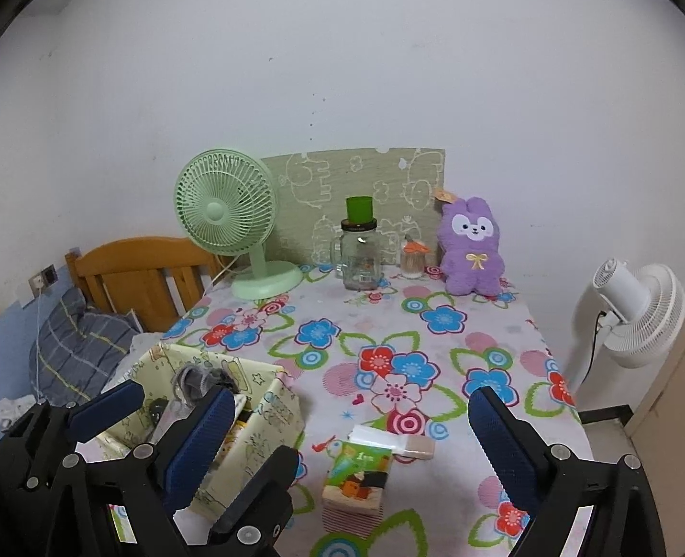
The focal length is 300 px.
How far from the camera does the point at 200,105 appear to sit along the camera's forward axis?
0.617 metres

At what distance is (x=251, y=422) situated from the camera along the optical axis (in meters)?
0.213

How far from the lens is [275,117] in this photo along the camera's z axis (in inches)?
24.16

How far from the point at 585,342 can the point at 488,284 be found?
1.802 feet

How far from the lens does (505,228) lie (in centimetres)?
62.4

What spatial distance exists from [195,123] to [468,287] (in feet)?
2.560

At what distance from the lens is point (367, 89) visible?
1.816ft

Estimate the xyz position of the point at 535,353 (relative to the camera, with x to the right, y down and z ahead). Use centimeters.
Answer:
(30.2, 11.1, 38.0)

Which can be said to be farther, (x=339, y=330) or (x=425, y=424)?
(x=339, y=330)

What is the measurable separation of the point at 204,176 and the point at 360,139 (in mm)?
342

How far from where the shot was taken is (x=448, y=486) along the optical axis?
0.223m

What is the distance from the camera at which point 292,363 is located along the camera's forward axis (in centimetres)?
42.0

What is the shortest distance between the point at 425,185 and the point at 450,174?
63mm

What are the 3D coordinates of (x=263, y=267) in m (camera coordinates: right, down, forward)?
(-0.180, -0.027, 0.655)

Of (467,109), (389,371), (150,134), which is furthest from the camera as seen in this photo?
(150,134)

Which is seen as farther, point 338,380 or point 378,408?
point 338,380

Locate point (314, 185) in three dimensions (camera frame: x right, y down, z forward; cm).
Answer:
(-6.7, -22.1, 67.6)

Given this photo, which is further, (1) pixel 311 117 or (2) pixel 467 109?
(1) pixel 311 117

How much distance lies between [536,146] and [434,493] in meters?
0.699

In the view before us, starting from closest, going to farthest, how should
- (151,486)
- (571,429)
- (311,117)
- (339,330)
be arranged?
(151,486) → (571,429) → (339,330) → (311,117)

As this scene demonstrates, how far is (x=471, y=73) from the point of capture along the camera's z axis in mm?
486

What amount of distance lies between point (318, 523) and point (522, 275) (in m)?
0.713

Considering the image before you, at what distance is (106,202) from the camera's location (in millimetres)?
792
